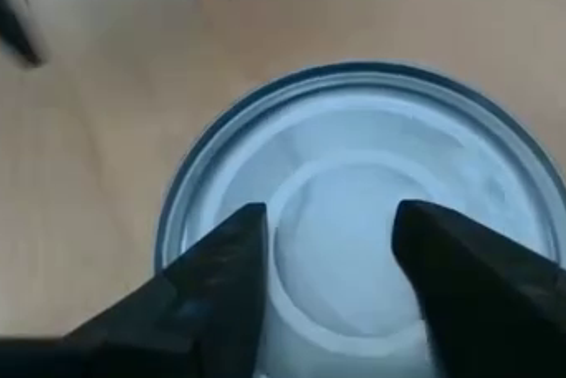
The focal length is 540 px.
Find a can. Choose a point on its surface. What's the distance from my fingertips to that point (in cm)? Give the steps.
Where the fingertips would meet: pixel (342, 234), depth ≈ 10.9 cm
Can: pixel (361, 135), depth ≈ 12.3 cm
Ahead = object depth - fingertip depth = 12.3 - 10.9 = 1.4 cm
Right of the fingertips ≈ 0.6 cm
Down from the fingertips ≈ -2.0 cm
Straight-line distance = √(ahead² + right² + down²) = √(1.4² + 0.6² + (-2.0)²) = 2.5 cm
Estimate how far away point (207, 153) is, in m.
0.123
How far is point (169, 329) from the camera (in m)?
0.059
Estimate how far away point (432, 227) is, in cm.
9.5
